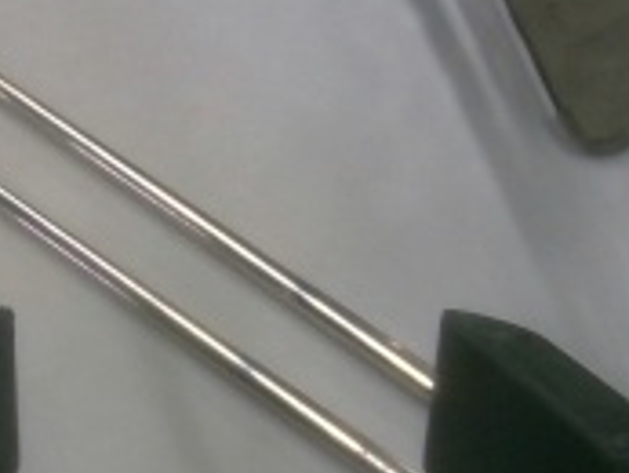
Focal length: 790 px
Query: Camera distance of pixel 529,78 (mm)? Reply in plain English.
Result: The camera is separated from pixel 529,78 by 216 millimetres.
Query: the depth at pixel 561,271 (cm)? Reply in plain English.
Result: The range from the camera to pixel 561,271 is 20.3 centimetres.
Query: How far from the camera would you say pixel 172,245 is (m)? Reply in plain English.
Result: The distance between the lens and pixel 172,245 is 0.177 metres.
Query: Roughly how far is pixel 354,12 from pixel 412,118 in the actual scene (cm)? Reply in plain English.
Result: Pixel 412,118 lies at a distance from pixel 354,12 of about 3.0 centimetres.
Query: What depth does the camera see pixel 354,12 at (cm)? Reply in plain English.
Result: Pixel 354,12 is at a depth of 20.7 centimetres.
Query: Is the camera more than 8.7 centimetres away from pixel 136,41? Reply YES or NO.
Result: YES
